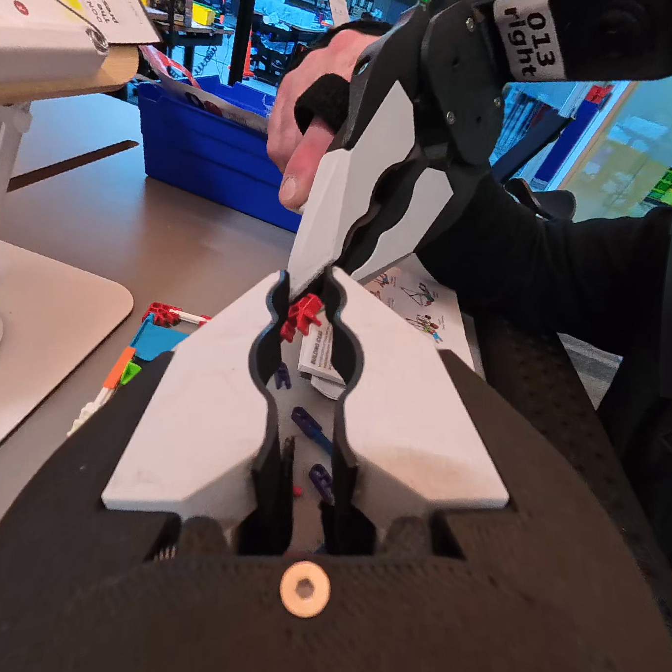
Operator: Assess if the spot at pixel column 87, row 0 is at a larger distance from the camera than the spot at pixel column 11, row 81. (yes/no)
Robot: Yes.
Operator: What depth would a depth sensor at the camera report for the spot at pixel column 465, row 472? Use m. No need to be exact.
Robot: 0.07
Operator: Based on this photo, what's the distance between the spot at pixel column 87, row 0 and the spot at pixel column 465, row 472? Use m. No need to be exact.
Robot: 0.32
Operator: the spot at pixel column 458, row 443 or the spot at pixel column 305, row 471 nearer to camera
Robot: spot at pixel column 458, row 443
